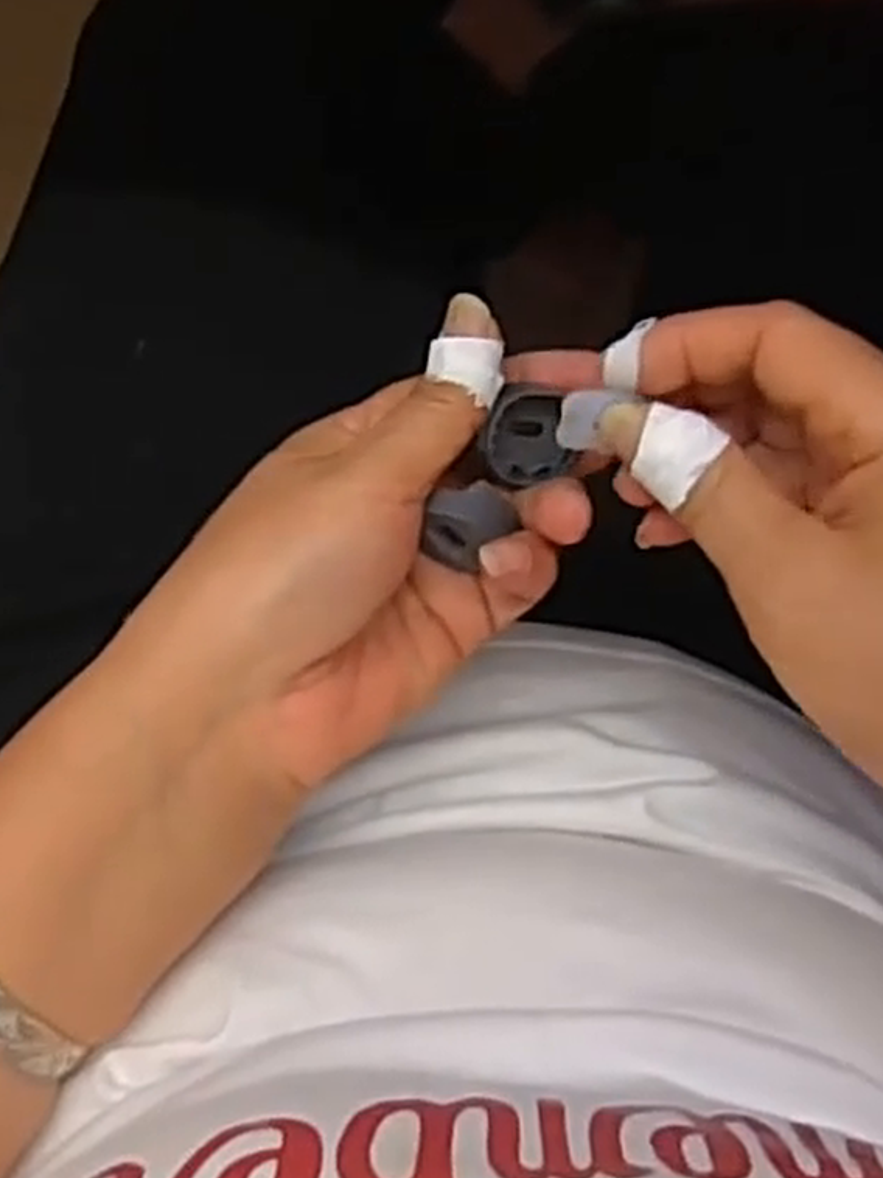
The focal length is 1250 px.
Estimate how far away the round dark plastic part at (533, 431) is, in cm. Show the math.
Opposite edges: (523, 385), (523, 491)
Actual span ≈ 2.8 cm
Span in the image = 491 - 385 = 106 px
Depth = focal length · actual span / span in the image = 1250 · 2.8 / 106 = 33.0 cm
